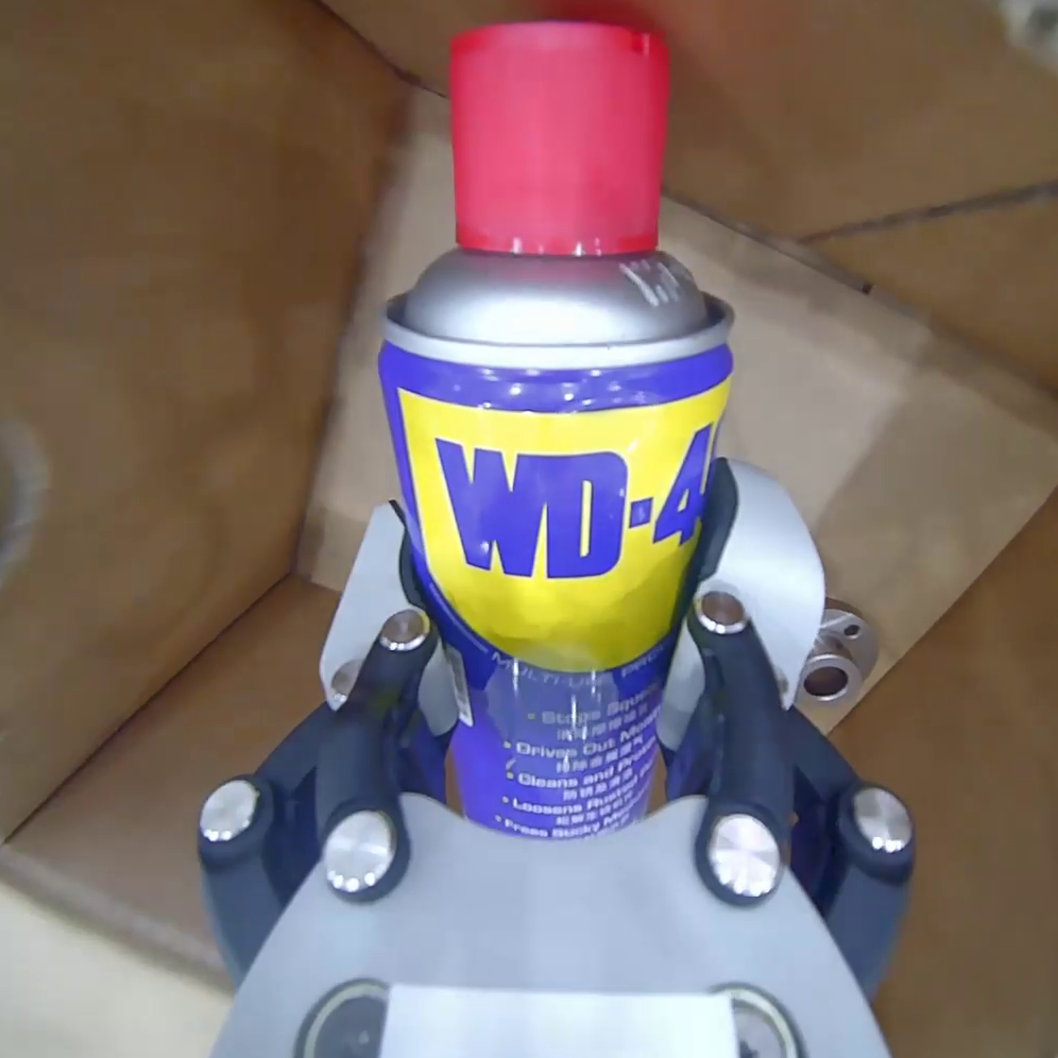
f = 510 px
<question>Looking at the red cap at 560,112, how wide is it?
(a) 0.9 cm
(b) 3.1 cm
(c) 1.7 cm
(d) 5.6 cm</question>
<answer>b</answer>
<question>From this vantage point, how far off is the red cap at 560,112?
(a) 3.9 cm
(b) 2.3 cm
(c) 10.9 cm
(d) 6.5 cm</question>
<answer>d</answer>
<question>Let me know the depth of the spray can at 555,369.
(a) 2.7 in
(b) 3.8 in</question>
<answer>a</answer>
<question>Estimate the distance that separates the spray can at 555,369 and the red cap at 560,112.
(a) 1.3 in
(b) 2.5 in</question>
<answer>a</answer>
